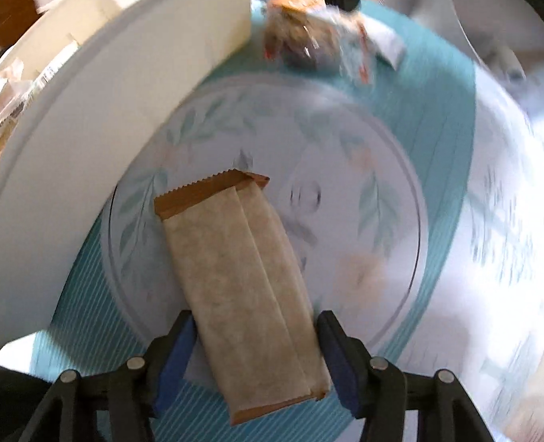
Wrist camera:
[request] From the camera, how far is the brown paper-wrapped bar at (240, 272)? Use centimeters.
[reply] 11.8 cm
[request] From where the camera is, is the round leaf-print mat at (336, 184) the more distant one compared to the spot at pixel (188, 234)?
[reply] yep
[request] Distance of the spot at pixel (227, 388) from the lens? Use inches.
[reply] 3.9 in
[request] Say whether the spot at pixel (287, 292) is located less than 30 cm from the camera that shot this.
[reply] yep
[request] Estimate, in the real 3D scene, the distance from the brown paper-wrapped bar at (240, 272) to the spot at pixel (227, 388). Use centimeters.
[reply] 6.1 cm
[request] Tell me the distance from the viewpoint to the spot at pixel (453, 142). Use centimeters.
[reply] 15.3 cm
